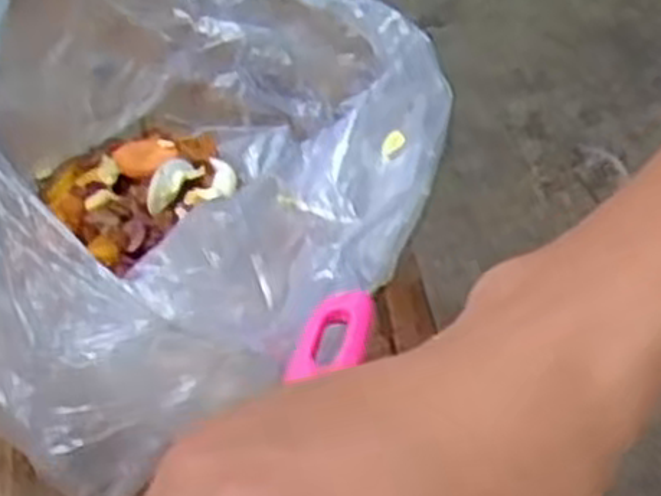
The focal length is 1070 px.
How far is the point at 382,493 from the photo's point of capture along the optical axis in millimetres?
201

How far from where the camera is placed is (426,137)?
407mm

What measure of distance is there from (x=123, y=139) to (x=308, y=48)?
0.316ft

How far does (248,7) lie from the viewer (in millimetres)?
484

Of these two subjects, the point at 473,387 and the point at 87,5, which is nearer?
the point at 473,387

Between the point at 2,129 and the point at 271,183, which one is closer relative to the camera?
the point at 271,183

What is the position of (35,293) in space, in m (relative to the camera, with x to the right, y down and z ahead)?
(-0.084, 0.013, 0.299)

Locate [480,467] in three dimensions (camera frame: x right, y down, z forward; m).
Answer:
(0.028, 0.042, 0.208)

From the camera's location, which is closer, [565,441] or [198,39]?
[565,441]

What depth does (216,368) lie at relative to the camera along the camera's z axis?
0.297m

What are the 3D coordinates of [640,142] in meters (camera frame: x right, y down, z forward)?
(0.564, -0.195, 1.985)

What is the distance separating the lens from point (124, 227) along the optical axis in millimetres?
433

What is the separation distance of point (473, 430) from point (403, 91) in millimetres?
228

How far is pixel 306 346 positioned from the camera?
0.299m

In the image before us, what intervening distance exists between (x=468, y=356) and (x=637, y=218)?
0.192 ft

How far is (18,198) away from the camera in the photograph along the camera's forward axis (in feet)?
1.008

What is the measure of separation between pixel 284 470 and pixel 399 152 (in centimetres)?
21.9

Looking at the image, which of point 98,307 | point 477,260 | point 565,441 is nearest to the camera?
point 565,441

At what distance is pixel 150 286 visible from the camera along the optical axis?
0.991 ft

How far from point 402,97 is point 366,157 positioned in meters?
0.034

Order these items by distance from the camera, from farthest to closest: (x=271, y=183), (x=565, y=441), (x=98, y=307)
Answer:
(x=271, y=183)
(x=98, y=307)
(x=565, y=441)

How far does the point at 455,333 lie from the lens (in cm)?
24.8
